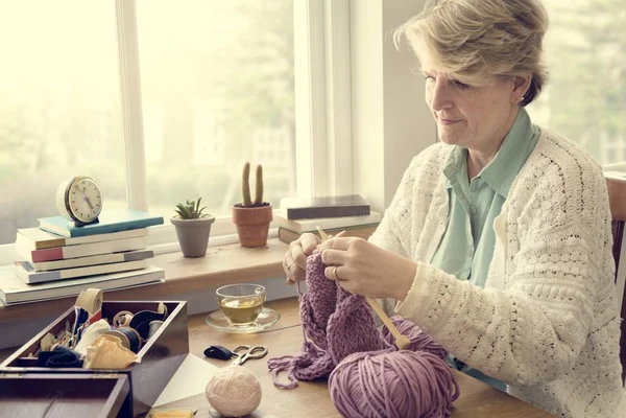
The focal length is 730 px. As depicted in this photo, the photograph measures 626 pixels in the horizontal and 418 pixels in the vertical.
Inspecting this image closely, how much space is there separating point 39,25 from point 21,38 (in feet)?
0.17

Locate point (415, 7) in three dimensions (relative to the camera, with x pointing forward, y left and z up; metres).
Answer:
(1.96, -0.28, 0.54)

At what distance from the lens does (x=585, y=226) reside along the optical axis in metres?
1.23

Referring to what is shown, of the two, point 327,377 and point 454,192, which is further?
point 454,192

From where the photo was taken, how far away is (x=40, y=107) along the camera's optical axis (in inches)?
69.7

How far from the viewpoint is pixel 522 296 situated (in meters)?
1.18

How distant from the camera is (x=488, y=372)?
45.9 inches

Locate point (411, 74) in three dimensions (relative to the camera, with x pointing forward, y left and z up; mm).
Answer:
(1989, -268, 365)

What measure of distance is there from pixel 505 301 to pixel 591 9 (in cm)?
177

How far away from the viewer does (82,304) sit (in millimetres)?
1263

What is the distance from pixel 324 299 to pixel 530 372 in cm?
35

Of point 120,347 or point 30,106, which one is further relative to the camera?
point 30,106

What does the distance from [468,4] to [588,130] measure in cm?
154

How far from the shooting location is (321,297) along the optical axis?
1.24m

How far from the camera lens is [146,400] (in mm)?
1101

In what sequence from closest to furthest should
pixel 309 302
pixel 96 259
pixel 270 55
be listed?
pixel 309 302 → pixel 96 259 → pixel 270 55

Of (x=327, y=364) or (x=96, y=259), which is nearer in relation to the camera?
(x=327, y=364)

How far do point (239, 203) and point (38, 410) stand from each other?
104cm

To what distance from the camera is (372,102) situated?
79.2 inches

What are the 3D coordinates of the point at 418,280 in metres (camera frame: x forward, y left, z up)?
(1.13, -0.16, -0.11)

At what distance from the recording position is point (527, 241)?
4.09ft

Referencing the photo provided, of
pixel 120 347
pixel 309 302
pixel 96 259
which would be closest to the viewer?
pixel 120 347

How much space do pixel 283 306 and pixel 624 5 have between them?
179 cm
